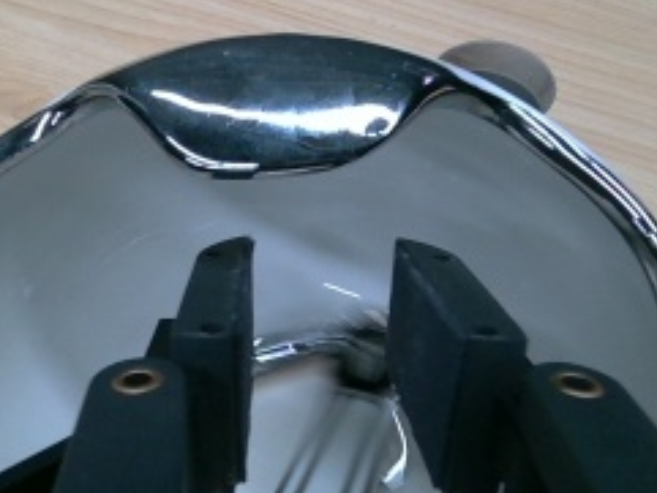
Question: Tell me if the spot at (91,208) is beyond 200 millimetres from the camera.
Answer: No

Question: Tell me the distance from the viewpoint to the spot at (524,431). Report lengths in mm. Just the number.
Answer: 70

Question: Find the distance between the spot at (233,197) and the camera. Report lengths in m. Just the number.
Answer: 0.133

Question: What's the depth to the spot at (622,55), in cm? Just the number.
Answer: 26.0

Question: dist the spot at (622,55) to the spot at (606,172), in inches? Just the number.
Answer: 7.7

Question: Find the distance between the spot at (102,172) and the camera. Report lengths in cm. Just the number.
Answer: 10.9

